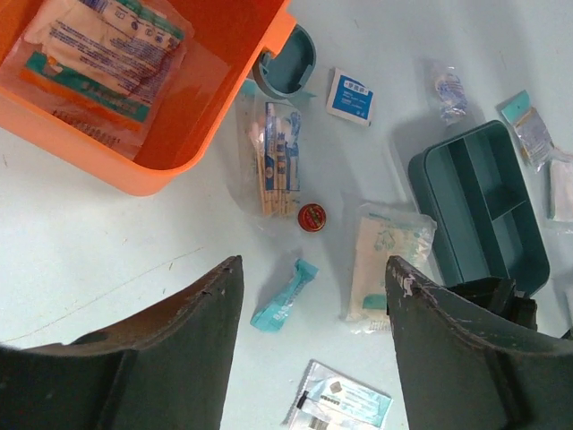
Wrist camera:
Query: the small red tin, width
Result: 0.028 m
Query: How much distance lies between the teal tray at pixel x=525, y=269 and the small red tin at pixel x=311, y=217, point to point?
A) 0.321 m
B) 0.175 m
C) 0.587 m
D) 1.075 m
Result: A
Query: Compare the teal tray with the small red tin: which one is closer to the camera?
A) the teal tray
B) the small red tin
Result: B
